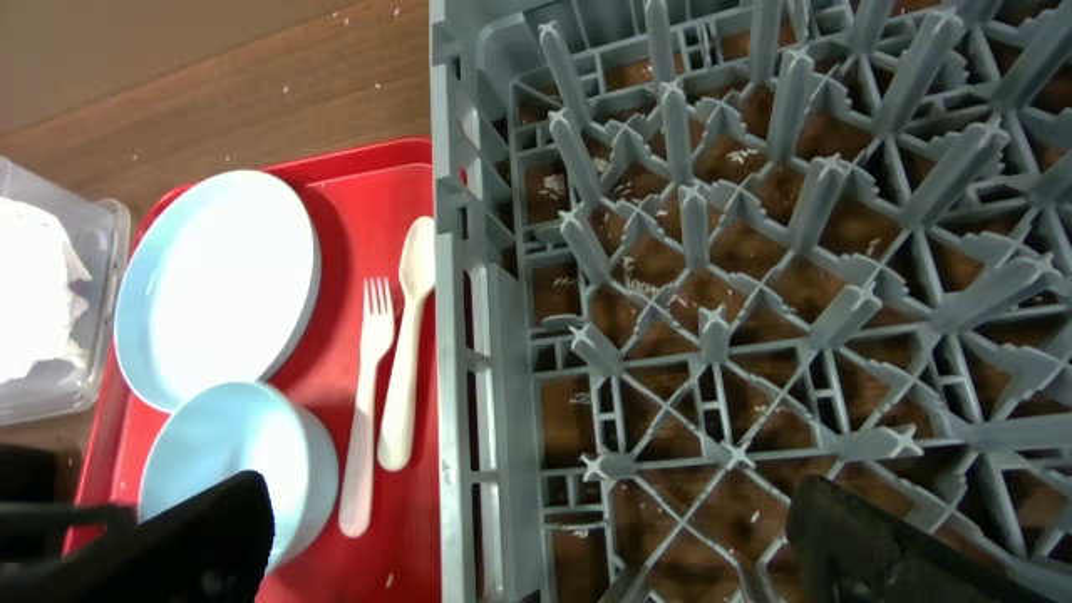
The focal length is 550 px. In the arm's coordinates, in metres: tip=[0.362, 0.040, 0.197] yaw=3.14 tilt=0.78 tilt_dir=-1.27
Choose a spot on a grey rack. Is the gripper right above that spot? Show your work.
Grey rack: pixel (704, 319)
Where the gripper would land: (643, 481)
Error right in the picture ~ 0.035 m
Error up in the picture ~ 0.069 m
Picture right, in the arm's axes = (cos(yaw), sin(yaw)) = (cos(3.14), sin(3.14)) = (-1.000, 0.002)
Picture up, in the arm's axes = (-sin(yaw), cos(yaw)) = (-0.002, -1.000)
Move = error right * picture right + error up * picture up = 0.035 * (-1.000, 0.002) + 0.069 * (-0.002, -1.000) = (-0.035, -0.069) m
Target = tip + move = (0.362, 0.040) + (-0.035, -0.069) = (0.327, -0.029) m
Distance to move = sqrt((-0.035)**2 + (-0.069)**2) = 0.077 m
Lined up (within 0.02 m)? 0.077 >= 0.02, so no
